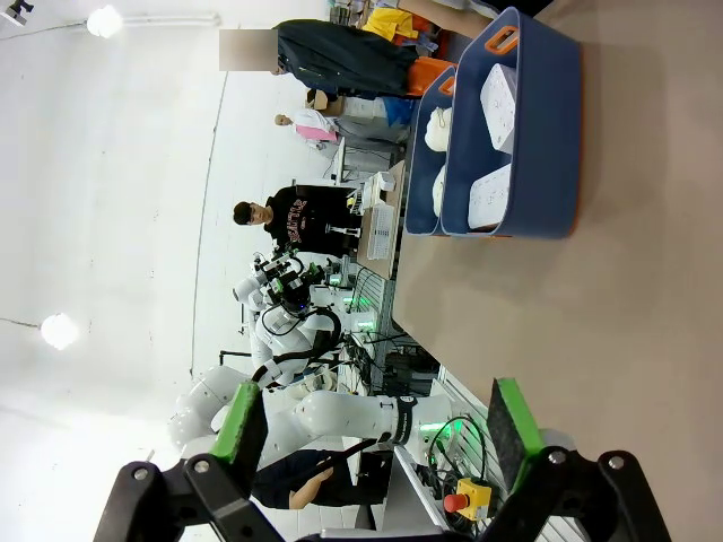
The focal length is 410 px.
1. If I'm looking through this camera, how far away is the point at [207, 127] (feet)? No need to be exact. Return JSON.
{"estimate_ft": 16}
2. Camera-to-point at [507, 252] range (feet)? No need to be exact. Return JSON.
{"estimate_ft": 2}
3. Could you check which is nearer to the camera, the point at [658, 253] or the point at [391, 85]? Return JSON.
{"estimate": "point at [658, 253]"}
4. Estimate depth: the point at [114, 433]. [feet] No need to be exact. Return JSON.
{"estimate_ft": 12}
